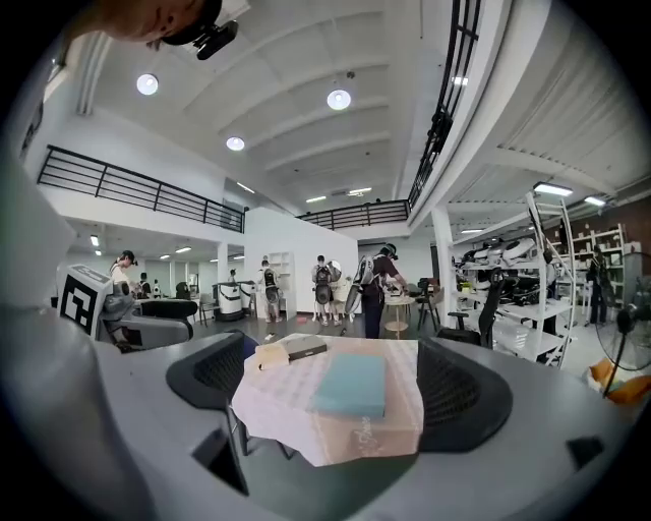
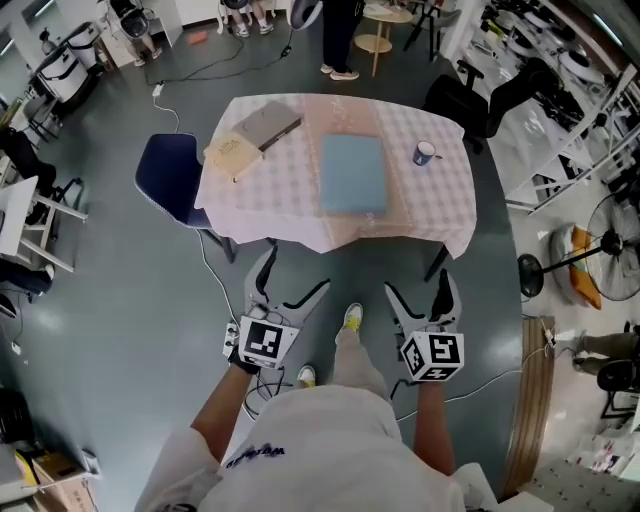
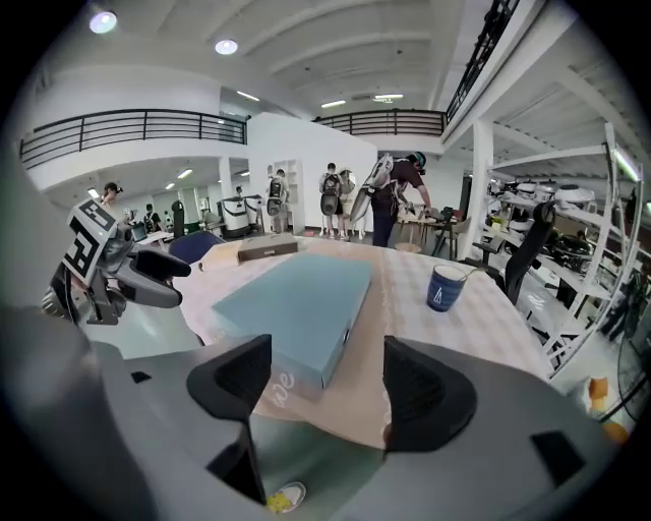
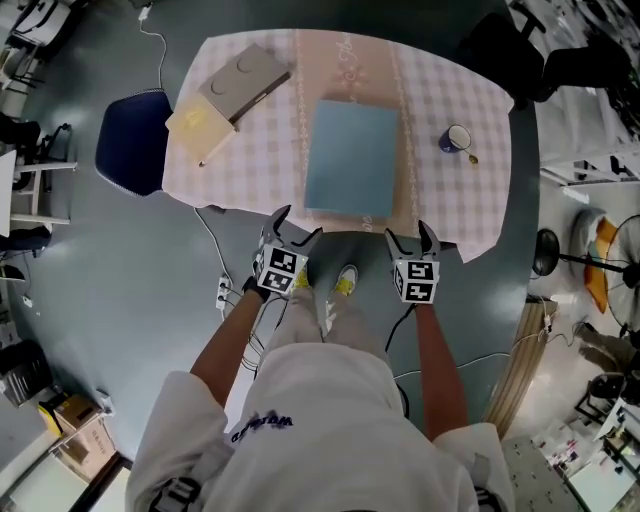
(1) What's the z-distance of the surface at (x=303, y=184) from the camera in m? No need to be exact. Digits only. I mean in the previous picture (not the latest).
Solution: 3.8
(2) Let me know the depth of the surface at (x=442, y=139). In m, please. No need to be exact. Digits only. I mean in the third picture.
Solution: 2.9
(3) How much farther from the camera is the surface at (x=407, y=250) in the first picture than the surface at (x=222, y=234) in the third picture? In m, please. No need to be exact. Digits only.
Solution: 2.0
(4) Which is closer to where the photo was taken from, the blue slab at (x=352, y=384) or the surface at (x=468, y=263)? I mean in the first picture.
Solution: blue slab at (x=352, y=384)
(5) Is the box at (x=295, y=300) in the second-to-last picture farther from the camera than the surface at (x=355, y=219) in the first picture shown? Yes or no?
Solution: No
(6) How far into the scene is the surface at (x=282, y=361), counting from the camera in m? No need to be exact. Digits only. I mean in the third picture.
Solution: 0.2
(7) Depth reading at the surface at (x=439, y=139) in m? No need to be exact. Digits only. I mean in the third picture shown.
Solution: 3.1
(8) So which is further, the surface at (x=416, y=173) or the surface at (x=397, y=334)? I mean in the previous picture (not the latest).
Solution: surface at (x=416, y=173)
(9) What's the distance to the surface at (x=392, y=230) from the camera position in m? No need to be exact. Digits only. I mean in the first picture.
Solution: 5.2
